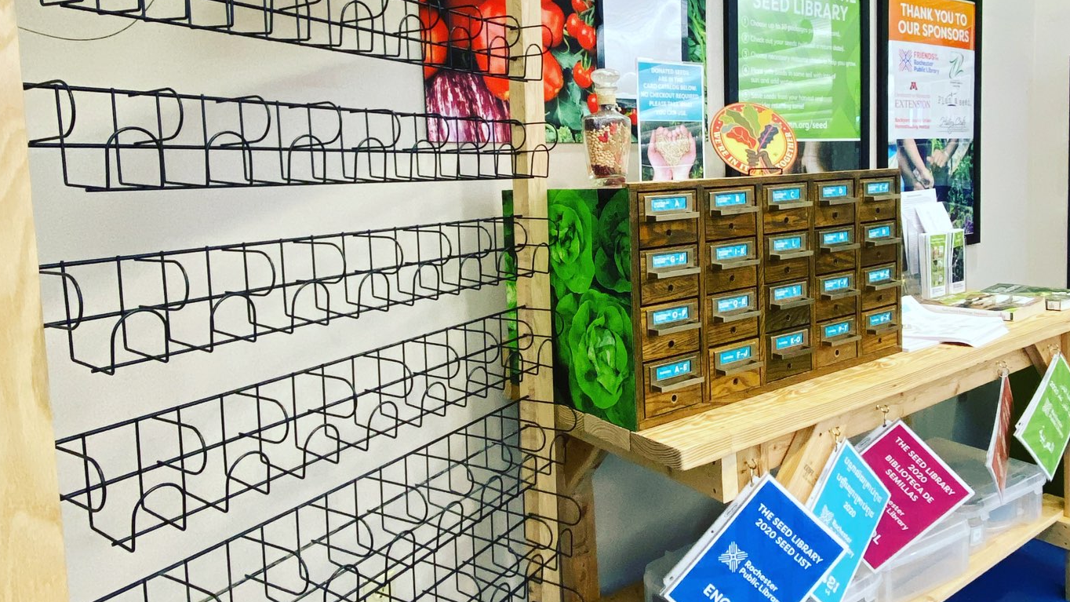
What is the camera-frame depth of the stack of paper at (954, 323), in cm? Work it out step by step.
Edges: (901, 323), (1005, 323)
Real size parallel to the image plane ≈ 24.6 cm
Size in the image = 1005 - 901 = 104 px
Focal length ≈ 830 px
Depth = focal length * real size / size in the image = 830 * 24.6 / 104 = 196.3 cm
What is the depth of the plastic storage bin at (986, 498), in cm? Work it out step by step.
Edges: (932, 438), (977, 546)
Real size parallel to the image plane ≈ 30.3 cm
Size in the image = sqrt((977 - 932)^2 + (546 - 438)^2) = 117 px
Depth = focal length * real size / size in the image = 830 * 30.3 / 117 = 214.9 cm
